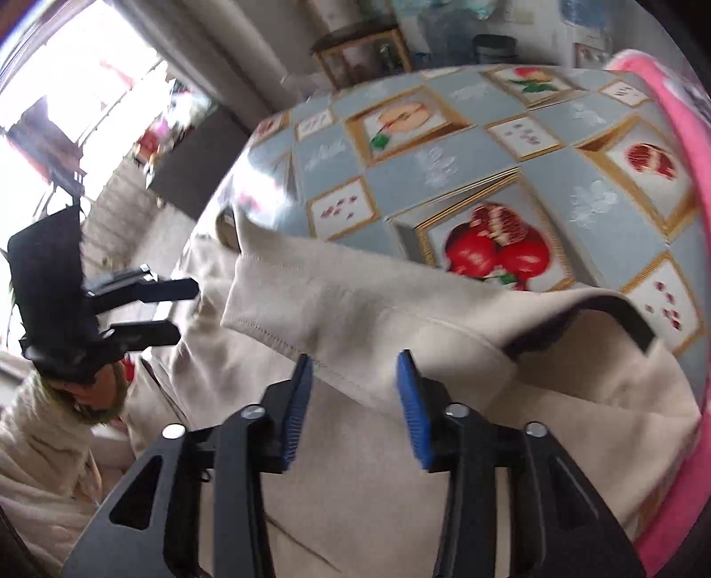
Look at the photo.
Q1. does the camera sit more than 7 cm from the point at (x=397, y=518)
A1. Yep

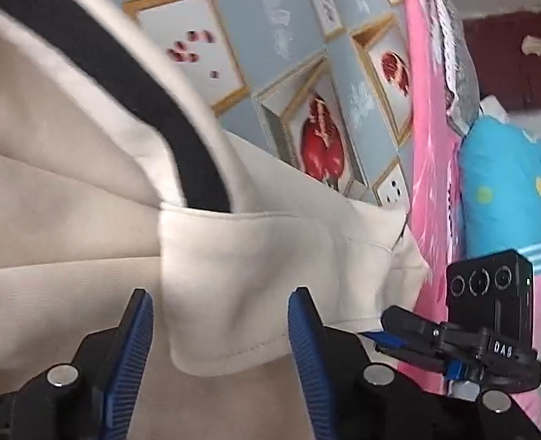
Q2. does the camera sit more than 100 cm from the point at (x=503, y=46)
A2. Yep

